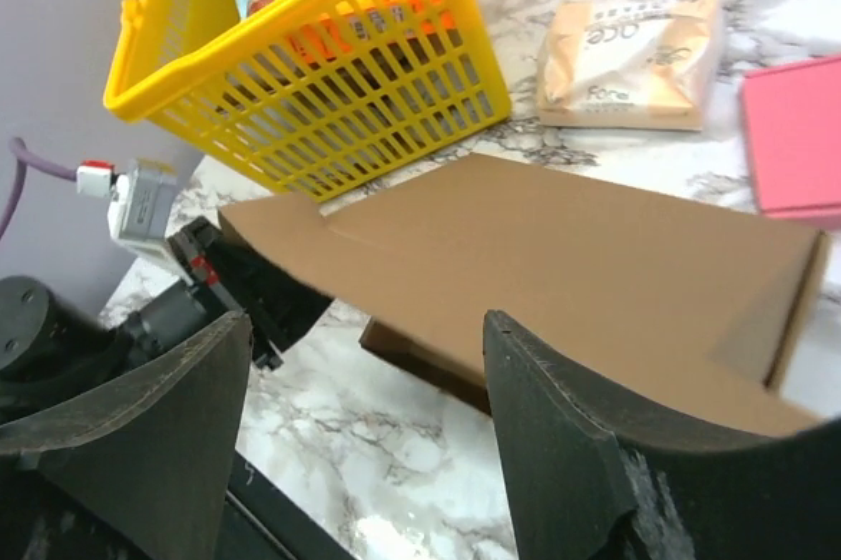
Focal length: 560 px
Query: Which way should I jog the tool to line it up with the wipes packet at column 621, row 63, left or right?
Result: Right.
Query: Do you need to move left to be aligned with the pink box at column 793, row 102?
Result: Nope.
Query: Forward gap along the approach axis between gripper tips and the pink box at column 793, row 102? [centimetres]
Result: Approx. 25.2 cm.
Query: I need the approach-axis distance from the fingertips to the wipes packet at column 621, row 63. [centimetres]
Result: Approx. 31.0 cm.
